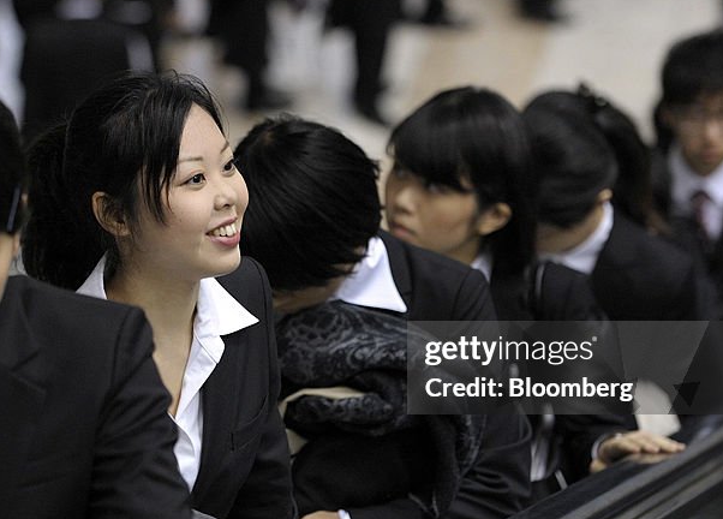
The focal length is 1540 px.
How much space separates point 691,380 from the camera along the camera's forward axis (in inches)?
131

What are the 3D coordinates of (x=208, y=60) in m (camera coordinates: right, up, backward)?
(-0.93, 1.21, -9.33)

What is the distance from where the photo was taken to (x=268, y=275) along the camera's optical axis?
2.50 metres

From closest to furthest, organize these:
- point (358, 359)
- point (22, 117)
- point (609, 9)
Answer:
point (358, 359), point (22, 117), point (609, 9)

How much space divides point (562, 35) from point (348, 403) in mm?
7491

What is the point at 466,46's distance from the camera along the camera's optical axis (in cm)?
948

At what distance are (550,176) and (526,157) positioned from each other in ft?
0.75

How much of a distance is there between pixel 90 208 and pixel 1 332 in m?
0.49

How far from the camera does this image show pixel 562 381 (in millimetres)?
2952

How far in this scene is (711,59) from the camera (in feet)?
13.3

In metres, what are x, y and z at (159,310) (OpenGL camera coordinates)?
(-0.28, -0.07, -2.14)

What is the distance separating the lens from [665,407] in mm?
3887

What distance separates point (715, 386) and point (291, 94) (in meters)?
5.71

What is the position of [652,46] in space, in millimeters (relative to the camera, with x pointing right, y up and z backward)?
(1803, 1322, -9615)

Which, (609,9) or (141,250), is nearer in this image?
(141,250)

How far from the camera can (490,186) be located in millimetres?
2927

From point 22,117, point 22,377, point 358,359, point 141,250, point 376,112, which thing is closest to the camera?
point 22,377

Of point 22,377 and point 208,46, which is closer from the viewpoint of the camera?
point 22,377

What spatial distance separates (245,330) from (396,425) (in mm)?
473

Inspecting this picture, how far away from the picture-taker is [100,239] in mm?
2168

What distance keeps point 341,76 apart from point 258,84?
97 centimetres

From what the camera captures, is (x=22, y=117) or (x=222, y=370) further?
(x=22, y=117)

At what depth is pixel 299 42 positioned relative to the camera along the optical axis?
983 centimetres
